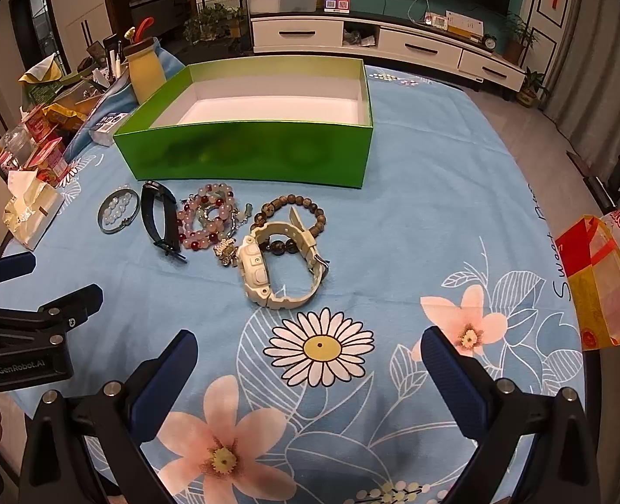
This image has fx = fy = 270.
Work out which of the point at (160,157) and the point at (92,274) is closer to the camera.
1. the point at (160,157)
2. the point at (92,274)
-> 2.
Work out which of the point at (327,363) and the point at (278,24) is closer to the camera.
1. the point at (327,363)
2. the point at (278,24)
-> 1.
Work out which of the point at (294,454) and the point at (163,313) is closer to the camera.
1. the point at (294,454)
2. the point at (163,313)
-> 1.
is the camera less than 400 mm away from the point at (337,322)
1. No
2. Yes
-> 2.
